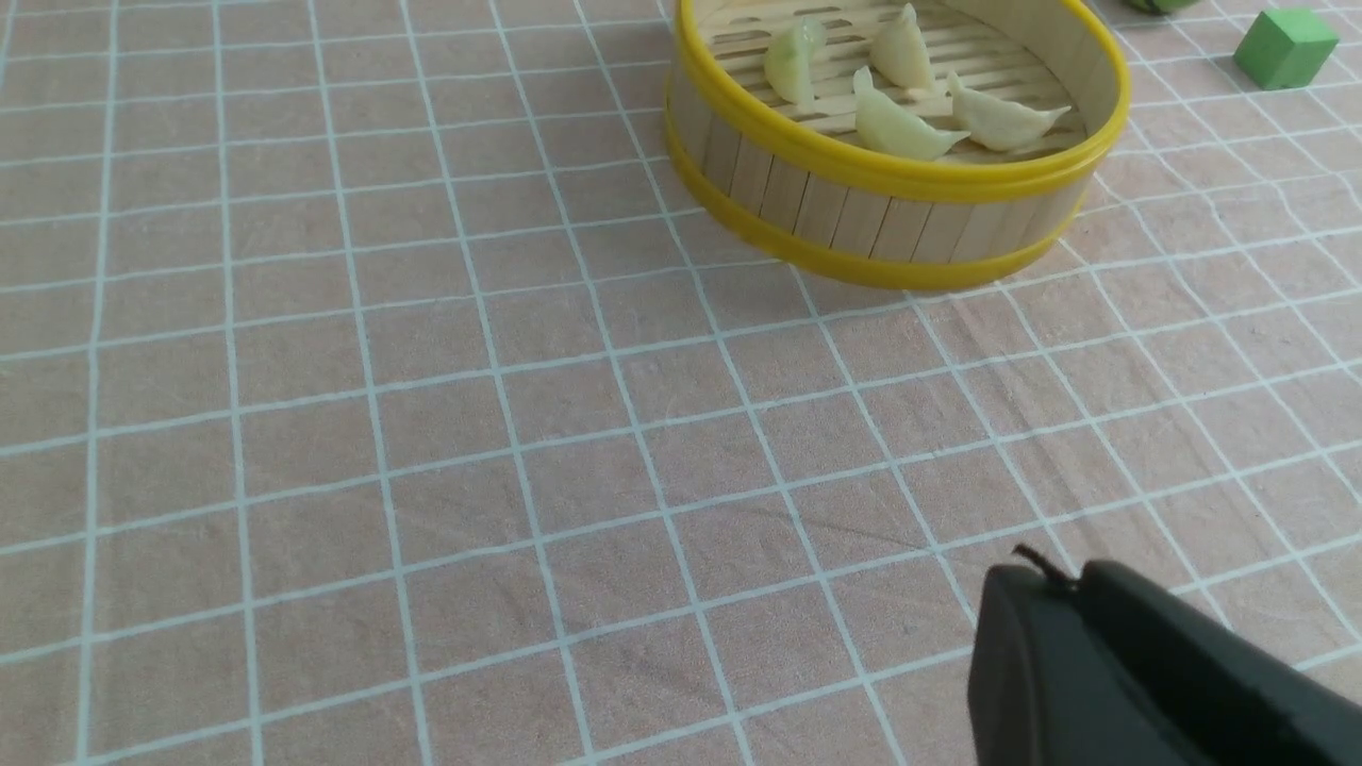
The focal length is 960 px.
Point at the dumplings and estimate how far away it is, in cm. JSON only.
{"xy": [898, 125], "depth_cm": 46.3}
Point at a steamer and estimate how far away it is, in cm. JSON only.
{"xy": [884, 218], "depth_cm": 42.9}
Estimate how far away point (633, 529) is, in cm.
36.8
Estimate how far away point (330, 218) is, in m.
0.447
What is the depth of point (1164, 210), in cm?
52.9
